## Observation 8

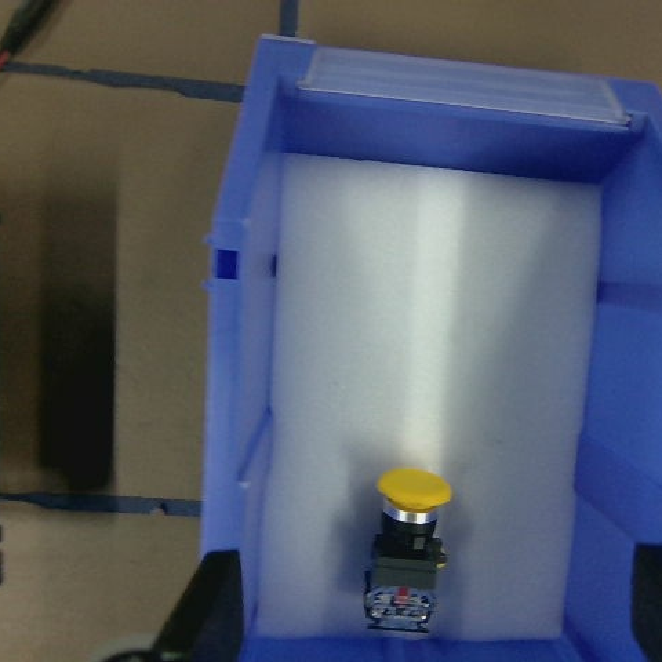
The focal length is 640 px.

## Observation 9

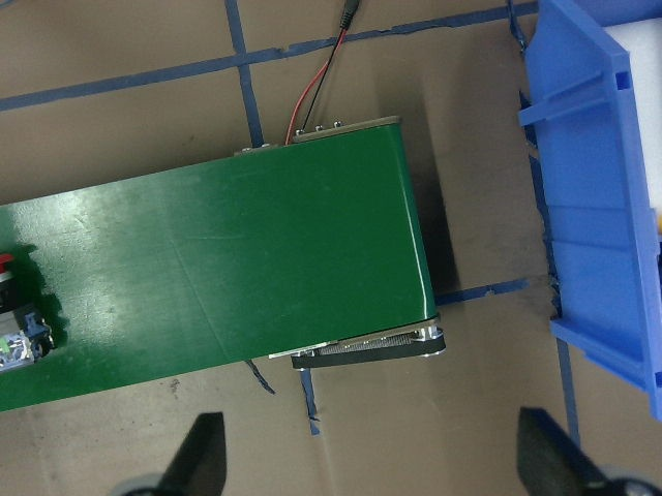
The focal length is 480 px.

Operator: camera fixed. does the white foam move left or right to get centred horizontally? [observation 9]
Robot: Left
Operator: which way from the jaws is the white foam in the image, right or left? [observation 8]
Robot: Right
